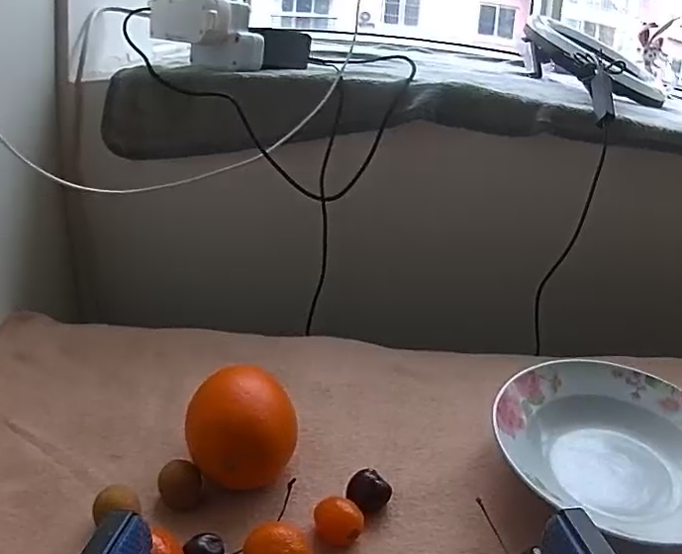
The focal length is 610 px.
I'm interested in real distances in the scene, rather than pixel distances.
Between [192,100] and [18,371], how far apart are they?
0.29 meters

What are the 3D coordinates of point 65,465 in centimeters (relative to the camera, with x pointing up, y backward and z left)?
(-11.1, -33.1, 16.9)

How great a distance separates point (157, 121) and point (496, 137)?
322 millimetres

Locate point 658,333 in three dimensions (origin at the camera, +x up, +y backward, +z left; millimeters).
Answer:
(-57, -638, -370)

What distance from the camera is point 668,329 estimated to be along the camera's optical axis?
638mm

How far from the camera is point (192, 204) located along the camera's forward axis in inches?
23.08

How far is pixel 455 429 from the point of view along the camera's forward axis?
39.0 centimetres

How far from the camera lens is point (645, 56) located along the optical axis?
116.3 cm

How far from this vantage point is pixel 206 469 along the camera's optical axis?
1.028ft

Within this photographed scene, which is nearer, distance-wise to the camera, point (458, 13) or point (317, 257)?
point (317, 257)

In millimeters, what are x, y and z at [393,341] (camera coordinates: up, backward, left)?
(-68, -635, -55)

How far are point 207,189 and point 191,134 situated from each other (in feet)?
0.19

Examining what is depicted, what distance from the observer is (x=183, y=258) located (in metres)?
0.61

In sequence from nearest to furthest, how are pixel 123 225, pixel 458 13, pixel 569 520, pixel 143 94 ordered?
1. pixel 569 520
2. pixel 143 94
3. pixel 123 225
4. pixel 458 13

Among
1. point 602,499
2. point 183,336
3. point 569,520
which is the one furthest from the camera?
point 183,336

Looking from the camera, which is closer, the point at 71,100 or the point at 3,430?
the point at 3,430

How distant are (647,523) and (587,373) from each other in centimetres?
13.4

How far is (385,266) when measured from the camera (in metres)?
0.60

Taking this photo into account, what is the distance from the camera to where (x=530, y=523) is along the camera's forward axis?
316 mm

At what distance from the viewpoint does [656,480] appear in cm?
34.3

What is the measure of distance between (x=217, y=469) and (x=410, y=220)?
34.5 cm

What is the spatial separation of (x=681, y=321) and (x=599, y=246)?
15.6 centimetres

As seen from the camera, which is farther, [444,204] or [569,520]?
[444,204]
